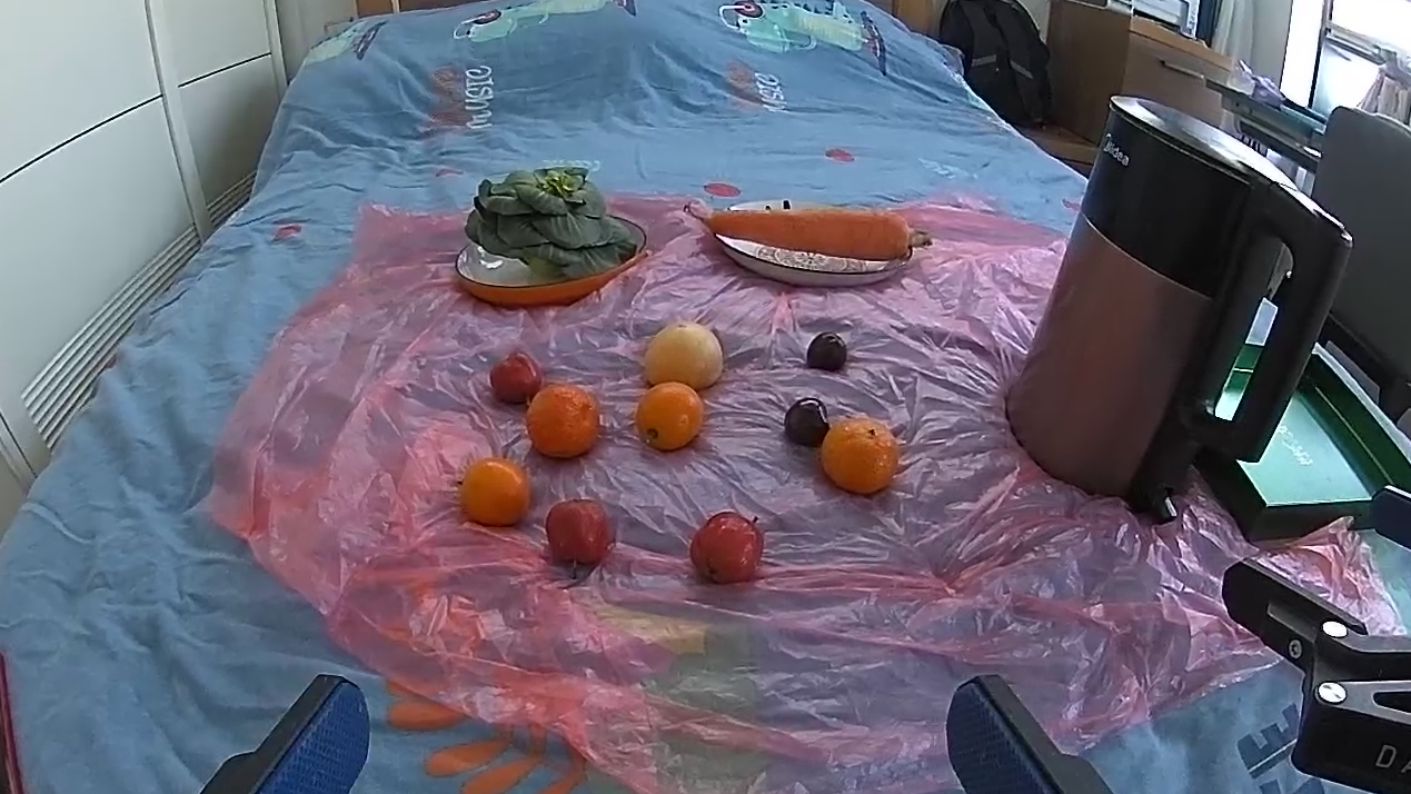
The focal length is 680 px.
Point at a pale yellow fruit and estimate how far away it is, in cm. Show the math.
Pixel: (683, 353)
Edge pixels: (645, 351), (722, 359)
Size in pixels = √((722 − 645)² + (359 − 351)²) = 77 px
Physical size ≈ 5.2 cm
Distance = focal length × physical size ÷ size in pixels = 680 × 5.2 ÷ 77 = 45.9 cm
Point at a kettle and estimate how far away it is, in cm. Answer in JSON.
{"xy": [1183, 232], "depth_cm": 26.0}
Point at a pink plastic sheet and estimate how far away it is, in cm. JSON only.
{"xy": [801, 688], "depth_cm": 28.4}
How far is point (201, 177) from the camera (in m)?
1.133
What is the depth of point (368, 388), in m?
0.434
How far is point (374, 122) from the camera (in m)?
1.019
